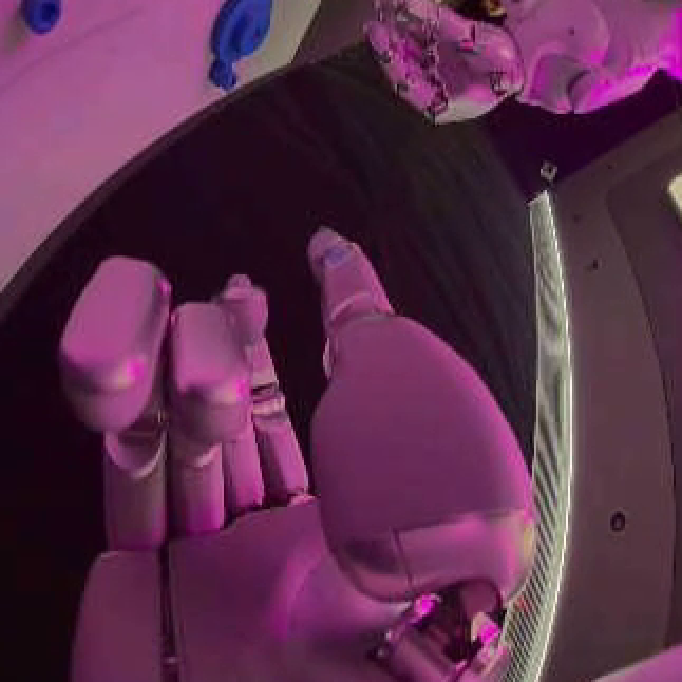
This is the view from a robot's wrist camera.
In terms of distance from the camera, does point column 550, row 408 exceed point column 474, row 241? Yes.
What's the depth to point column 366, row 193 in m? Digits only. 0.88
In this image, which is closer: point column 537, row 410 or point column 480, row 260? point column 480, row 260
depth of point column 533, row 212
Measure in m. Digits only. 2.22
